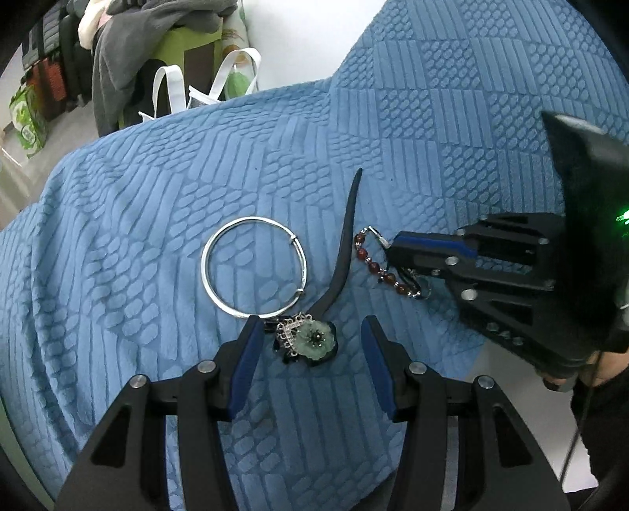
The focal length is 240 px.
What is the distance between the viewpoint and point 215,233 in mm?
143

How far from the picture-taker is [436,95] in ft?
0.59

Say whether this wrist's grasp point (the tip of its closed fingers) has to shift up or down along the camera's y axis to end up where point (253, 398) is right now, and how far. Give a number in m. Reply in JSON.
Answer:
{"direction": "down", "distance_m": 0.037}

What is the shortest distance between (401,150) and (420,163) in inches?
0.93

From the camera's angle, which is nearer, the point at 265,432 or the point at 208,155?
the point at 265,432

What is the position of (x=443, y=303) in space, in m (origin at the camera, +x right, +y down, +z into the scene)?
(0.109, 0.036, 0.176)

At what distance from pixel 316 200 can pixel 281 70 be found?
515 millimetres

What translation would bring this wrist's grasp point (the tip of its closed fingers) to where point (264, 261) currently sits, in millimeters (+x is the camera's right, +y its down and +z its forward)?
(-28, -33, 15)

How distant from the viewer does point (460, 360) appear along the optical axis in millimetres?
157

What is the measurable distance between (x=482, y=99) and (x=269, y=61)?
1.845 feet

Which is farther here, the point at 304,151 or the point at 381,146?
the point at 381,146

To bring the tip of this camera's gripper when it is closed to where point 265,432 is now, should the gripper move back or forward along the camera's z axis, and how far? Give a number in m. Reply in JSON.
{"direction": "back", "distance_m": 0.029}

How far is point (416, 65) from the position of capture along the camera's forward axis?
0.574ft

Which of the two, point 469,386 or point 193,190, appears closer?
point 469,386

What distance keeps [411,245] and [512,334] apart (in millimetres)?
87

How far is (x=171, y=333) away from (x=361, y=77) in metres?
0.30

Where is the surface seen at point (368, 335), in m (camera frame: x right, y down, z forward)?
(0.027, 0.035, 0.106)

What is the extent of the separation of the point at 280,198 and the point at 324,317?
0.09 m

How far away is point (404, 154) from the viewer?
22.6 cm

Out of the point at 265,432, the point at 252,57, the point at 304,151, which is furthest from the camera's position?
the point at 252,57

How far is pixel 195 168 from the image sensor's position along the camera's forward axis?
160 millimetres

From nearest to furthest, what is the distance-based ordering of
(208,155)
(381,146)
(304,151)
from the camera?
(208,155) → (304,151) → (381,146)

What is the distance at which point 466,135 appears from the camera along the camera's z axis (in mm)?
182

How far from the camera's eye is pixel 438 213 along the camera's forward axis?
0.720 ft

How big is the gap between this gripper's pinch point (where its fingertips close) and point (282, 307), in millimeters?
18

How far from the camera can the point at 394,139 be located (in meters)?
0.23

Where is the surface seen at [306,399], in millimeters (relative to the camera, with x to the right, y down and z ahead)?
(-2, 76, 116)
